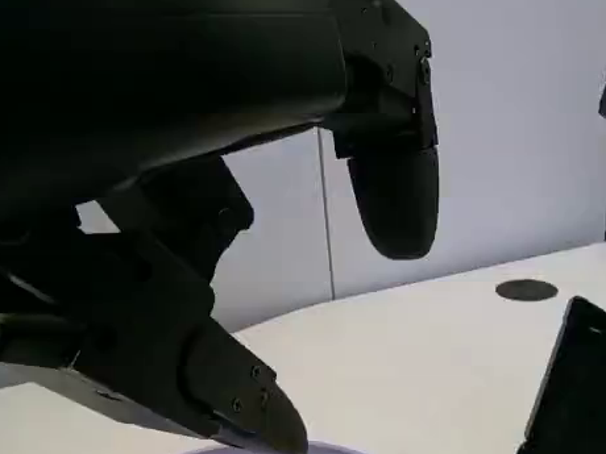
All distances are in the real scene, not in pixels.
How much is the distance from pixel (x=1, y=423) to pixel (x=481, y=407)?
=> 32.8 centimeters.
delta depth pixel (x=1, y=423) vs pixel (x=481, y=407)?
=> 5.6 centimeters.
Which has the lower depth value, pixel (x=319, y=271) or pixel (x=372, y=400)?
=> Pixel (x=372, y=400).
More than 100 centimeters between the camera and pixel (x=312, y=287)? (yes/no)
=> No.
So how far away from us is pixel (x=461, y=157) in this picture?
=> 58.0 centimeters.
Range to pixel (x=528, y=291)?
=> 50.9 centimeters.
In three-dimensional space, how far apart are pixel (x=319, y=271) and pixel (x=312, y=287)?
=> 1.8 centimeters.
